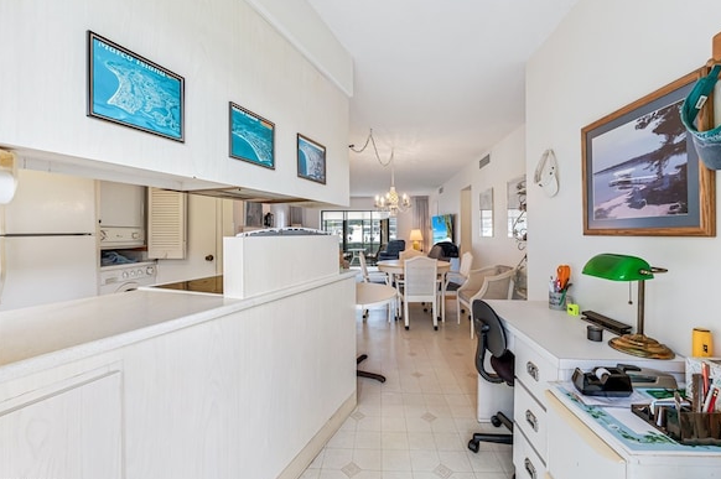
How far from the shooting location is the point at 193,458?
1.09 meters

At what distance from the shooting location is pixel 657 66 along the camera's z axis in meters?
1.24

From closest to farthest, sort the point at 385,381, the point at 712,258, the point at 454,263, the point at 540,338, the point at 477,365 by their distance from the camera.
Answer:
the point at 712,258 → the point at 540,338 → the point at 477,365 → the point at 385,381 → the point at 454,263

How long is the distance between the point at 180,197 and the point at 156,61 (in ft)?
6.65

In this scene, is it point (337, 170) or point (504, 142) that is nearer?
point (337, 170)

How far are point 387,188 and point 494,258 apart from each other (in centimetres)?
486

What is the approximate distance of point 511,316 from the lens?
66.8 inches

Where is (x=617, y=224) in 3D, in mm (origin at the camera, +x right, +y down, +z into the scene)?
(1237, -73, 1437)

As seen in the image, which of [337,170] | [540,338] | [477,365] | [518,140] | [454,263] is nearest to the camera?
[540,338]

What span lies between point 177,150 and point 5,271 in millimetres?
1453

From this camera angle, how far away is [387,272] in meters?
4.83

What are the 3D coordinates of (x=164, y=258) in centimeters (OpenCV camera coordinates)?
(-180, 17, 290)

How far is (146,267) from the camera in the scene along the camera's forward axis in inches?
111

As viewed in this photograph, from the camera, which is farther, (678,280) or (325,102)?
(325,102)

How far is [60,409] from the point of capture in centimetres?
75

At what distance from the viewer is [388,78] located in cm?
266

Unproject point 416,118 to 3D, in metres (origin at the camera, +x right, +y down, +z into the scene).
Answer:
(0.67, -1.44, 3.60)

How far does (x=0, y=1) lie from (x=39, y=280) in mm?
1878

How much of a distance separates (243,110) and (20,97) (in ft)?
2.43

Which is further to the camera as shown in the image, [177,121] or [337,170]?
[337,170]

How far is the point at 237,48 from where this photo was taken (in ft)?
4.36

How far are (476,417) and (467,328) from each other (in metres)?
2.13

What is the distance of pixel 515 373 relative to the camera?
1.56 m
